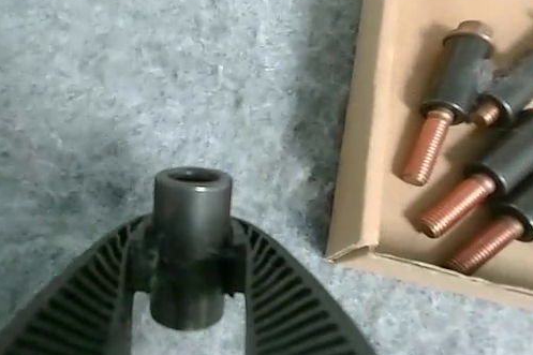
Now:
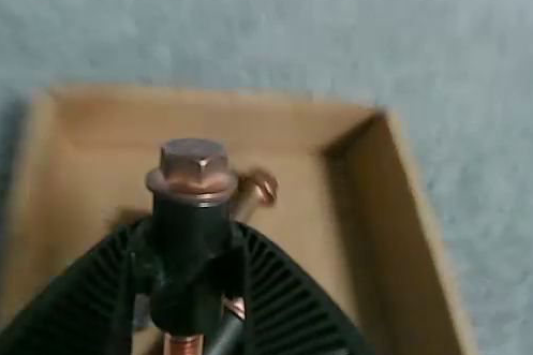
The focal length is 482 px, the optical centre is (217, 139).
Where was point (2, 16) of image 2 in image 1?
out of view
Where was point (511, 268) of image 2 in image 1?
out of view
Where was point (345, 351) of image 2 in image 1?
on the gripper
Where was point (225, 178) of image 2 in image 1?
moved
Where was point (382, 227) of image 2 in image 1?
out of view
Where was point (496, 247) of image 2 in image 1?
out of view
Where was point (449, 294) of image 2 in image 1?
out of view
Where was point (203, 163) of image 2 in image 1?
moved
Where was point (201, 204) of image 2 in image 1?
moved
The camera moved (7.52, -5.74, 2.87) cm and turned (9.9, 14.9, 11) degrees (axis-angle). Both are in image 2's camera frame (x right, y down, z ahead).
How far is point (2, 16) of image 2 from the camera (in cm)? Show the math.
Same point in image 1: out of view, so can't triangulate
Depth by eye ≈ 26.8 cm
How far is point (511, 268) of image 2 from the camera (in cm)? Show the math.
Same point in image 1: out of view, so can't triangulate
Depth by eye ≈ 24.3 cm
